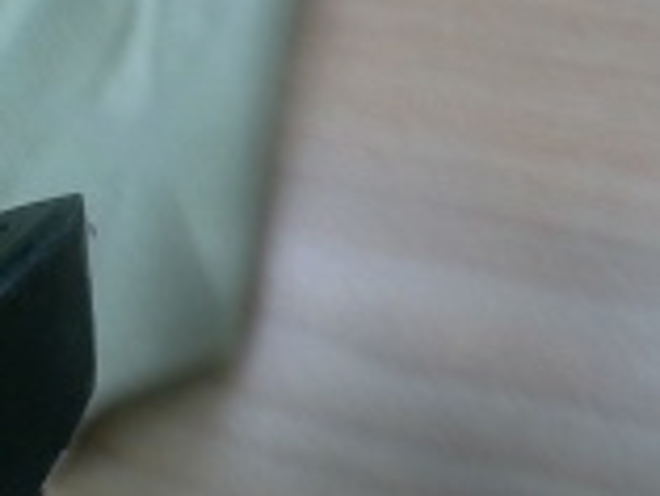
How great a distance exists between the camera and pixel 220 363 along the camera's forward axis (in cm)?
15.0

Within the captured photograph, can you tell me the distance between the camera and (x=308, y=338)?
0.151 meters

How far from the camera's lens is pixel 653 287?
15.1cm

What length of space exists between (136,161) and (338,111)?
1.52 inches

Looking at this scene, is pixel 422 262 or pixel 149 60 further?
pixel 149 60

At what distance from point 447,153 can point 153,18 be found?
68 mm

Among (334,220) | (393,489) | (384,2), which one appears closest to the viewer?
(393,489)

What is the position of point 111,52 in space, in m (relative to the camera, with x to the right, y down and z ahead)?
(-0.044, -0.039, 0.182)

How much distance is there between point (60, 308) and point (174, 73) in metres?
0.096

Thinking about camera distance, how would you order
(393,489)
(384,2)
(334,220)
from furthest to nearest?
1. (384,2)
2. (334,220)
3. (393,489)

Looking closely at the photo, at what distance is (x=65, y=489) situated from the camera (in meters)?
0.142

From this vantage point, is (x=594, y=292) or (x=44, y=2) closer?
(x=594, y=292)

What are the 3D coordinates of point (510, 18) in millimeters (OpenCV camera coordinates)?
(36, -46, 180)

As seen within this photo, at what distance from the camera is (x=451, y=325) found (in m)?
0.150

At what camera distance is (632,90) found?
17.0 cm

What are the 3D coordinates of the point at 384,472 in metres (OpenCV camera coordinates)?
(0.008, 0.034, 0.140)

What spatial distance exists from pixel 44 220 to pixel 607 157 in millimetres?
108

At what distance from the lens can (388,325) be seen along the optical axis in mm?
151

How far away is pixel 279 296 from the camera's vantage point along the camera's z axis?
0.507 ft

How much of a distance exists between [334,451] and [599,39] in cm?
9.5

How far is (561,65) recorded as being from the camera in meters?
0.174

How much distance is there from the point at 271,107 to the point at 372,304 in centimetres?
4.5

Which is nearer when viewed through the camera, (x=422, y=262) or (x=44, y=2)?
(x=422, y=262)
